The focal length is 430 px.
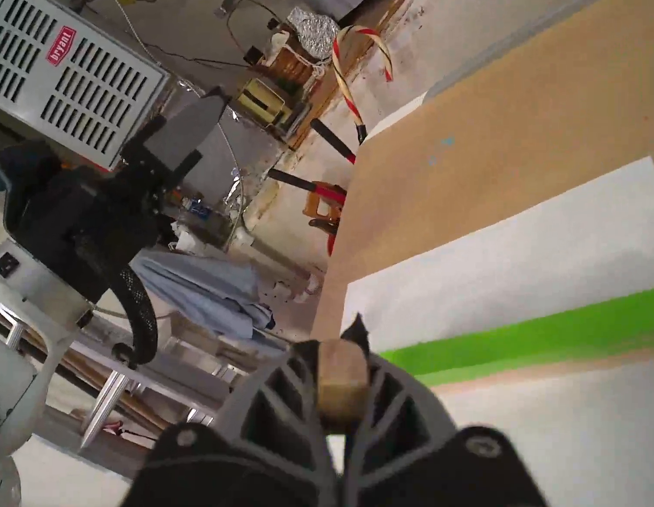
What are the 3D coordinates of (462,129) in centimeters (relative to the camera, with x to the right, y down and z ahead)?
(13.3, -12.2, 40.2)

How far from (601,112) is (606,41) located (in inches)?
2.99

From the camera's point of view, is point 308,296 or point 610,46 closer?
point 610,46

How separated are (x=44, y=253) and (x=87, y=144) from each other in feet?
3.852

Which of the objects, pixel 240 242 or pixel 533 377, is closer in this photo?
pixel 533 377

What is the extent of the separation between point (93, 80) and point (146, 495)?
1388mm

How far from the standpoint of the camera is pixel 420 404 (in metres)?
0.093

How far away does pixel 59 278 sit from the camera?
0.825 feet

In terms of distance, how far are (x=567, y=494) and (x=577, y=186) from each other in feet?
0.623

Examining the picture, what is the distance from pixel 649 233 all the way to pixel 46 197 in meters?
0.370

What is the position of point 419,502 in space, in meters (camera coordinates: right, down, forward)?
(0.014, 0.039, 0.063)

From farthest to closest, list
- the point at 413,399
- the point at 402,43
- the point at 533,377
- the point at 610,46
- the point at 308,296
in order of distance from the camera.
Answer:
the point at 308,296, the point at 402,43, the point at 610,46, the point at 533,377, the point at 413,399

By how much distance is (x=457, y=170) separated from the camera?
1.243 ft

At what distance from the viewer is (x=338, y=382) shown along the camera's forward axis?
4.06 inches

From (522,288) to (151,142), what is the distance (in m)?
0.254

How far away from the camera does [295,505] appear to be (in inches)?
2.50

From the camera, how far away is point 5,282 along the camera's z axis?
0.234m

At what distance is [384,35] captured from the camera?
4.369ft

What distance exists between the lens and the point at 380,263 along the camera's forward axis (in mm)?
405

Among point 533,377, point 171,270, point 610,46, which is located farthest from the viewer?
point 171,270

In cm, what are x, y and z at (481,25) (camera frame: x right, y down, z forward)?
(55.1, -81.3, 140.6)

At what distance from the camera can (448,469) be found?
0.070 m

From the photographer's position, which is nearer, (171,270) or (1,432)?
(1,432)
